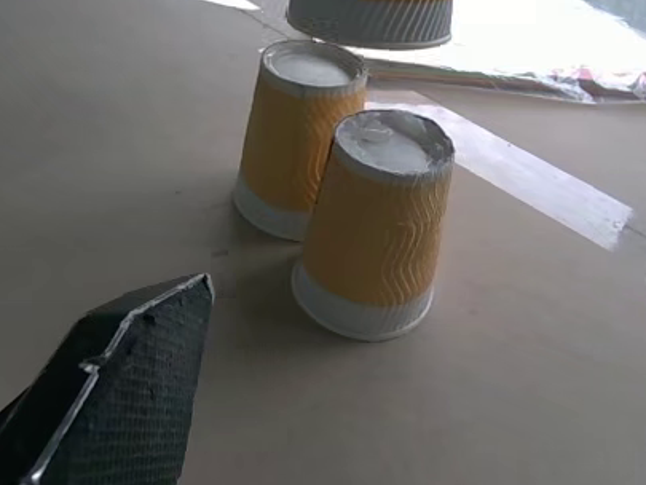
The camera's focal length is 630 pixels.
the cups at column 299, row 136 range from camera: 30 cm.
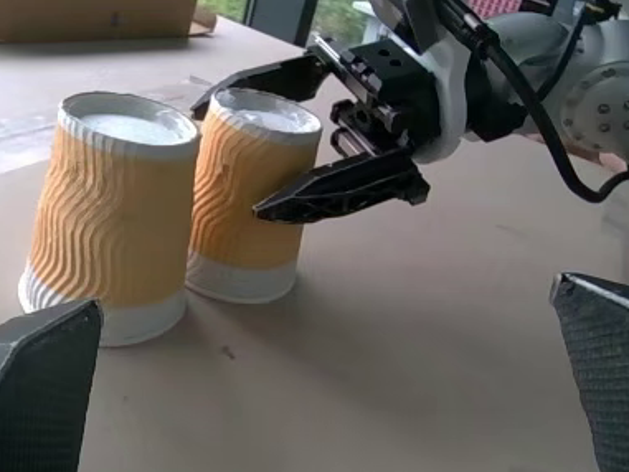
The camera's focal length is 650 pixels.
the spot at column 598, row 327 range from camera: 9 cm.
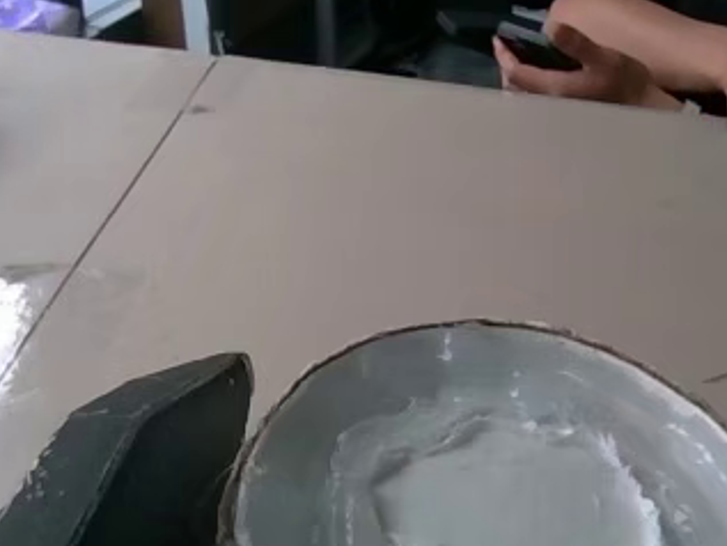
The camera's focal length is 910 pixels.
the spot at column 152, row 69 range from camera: 59 cm.
